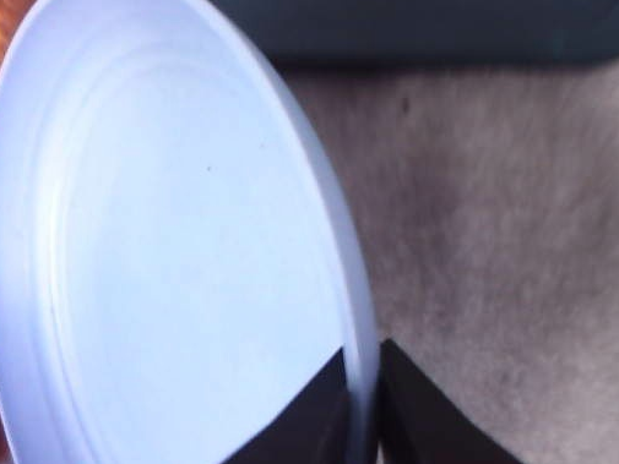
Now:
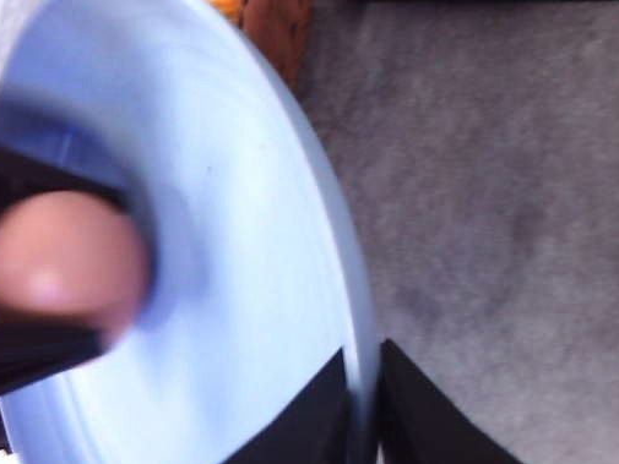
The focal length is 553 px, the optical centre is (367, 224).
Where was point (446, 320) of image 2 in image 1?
hidden
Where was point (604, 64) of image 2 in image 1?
[365, 136]
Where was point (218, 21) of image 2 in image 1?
moved
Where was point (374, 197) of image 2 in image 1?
hidden
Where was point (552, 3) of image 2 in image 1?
[317, 75]
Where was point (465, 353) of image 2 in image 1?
hidden
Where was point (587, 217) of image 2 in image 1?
hidden
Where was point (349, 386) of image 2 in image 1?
on the gripper
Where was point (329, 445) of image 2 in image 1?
on the gripper
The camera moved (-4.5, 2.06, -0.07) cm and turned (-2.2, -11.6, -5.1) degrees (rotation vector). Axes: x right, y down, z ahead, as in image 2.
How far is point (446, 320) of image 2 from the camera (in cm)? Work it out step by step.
Same point in image 1: hidden, so can't triangulate
Depth ≈ 24.4 cm
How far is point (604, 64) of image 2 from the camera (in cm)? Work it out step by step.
Same point in image 1: (365, 136)
Lens distortion: small
Without the rotation = (365, 136) rotated by (2.2, 11.6, 5.1) degrees = (488, 117)
Shift in x = 488 − 604 = -116 px
Pixels from centre = 488 − 367 = 121 px
Depth = (focal length × move right − pixels from centre × move ahead) ÷ shift = (553 × (-4.5) − 121 × (-0.07)) ÷ (-116) = (-2488.5 − (-8.47)) ÷ (-116) = -2480.03 ÷ (-116) = 21.4 cm
